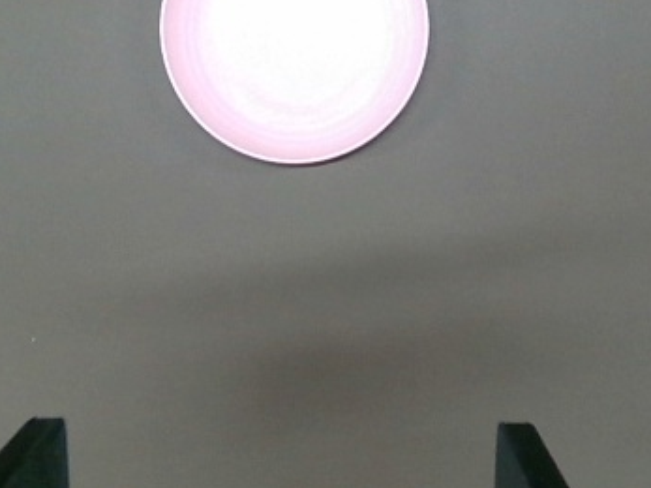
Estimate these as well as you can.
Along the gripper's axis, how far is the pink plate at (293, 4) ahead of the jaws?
40.0 cm
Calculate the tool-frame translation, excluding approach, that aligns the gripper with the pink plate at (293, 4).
left by 1.8 cm; up by 14.7 cm
